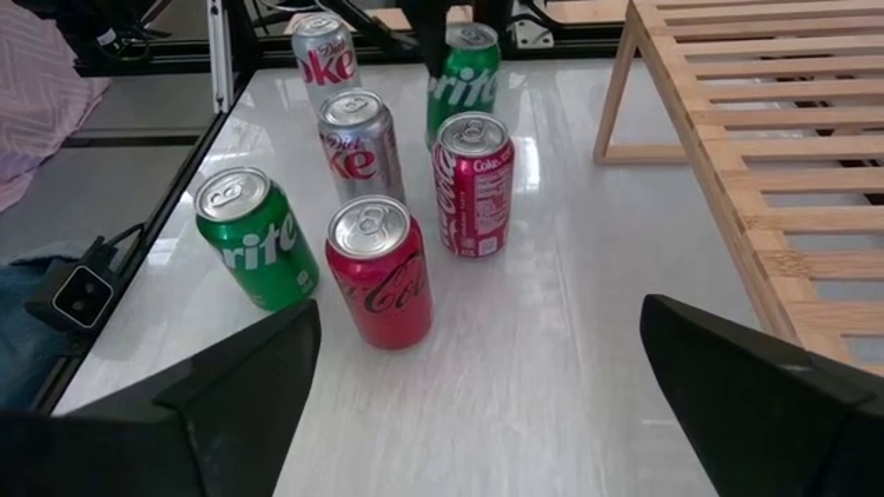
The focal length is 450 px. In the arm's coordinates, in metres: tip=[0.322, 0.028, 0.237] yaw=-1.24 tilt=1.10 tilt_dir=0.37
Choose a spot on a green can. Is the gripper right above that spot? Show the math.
Green can: pixel (246, 222)
Going straight down, the gripper lands: below the picture
Gap right in the picture: about -0.154 m
Gap up in the picture: about 0.163 m
Picture right, in the arm's axes = (cos(yaw), sin(yaw)) = (cos(-1.24), sin(-1.24)) = (0.325, -0.946)
Picture up, in the arm's axes = (-sin(yaw), cos(yaw)) = (0.946, 0.325)
Move = gap right * picture right + gap up * picture up = -0.154 * (0.325, -0.946) + 0.163 * (0.946, 0.325) = (0.104, 0.199) m
New position = tip + move = (0.322, 0.028) + (0.104, 0.199) = (0.426, 0.227) m
Distance to move = sqrt(0.104^2 + 0.199^2) = 0.225 m
Lined up (within 0.02 m)? 0.225 >= 0.02, so no
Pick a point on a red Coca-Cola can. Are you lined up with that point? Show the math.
Red Coca-Cola can: pixel (376, 256)
Going straight down, the gripper lands: below the picture
Gap right in the picture: about -0.058 m
Gap up in the picture: about 0.124 m
Picture right, in the arm's axes = (cos(yaw), sin(yaw)) = (cos(-1.24), sin(-1.24)) = (0.325, -0.946)
Picture up, in the arm's axes = (-sin(yaw), cos(yaw)) = (0.946, 0.325)
Move = gap right * picture right + gap up * picture up = -0.058 * (0.325, -0.946) + 0.124 * (0.946, 0.325) = (0.098, 0.095) m
New position = tip + move = (0.322, 0.028) + (0.098, 0.095) = (0.420, 0.123) m
Distance to move = sqrt(0.098^2 + 0.095^2) = 0.136 m
Lined up (within 0.02 m)? 0.136 >= 0.02, so no
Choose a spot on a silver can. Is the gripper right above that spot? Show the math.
Silver can: pixel (357, 135)
Going straight down, the gripper lands: below the picture
Gap right in the picture: about -0.087 m
Gap up in the picture: about 0.258 m
Picture right, in the arm's axes = (cos(yaw), sin(yaw)) = (cos(-1.24), sin(-1.24)) = (0.325, -0.946)
Picture up, in the arm's axes = (-sin(yaw), cos(yaw)) = (0.946, 0.325)
Move = gap right * picture right + gap up * picture up = -0.087 * (0.325, -0.946) + 0.258 * (0.946, 0.325) = (0.216, 0.166) m
New position = tip + move = (0.322, 0.028) + (0.216, 0.166) = (0.538, 0.194) m
Distance to move = sqrt(0.216^2 + 0.166^2) = 0.272 m
Lined up (within 0.02 m)? 0.272 >= 0.02, so no
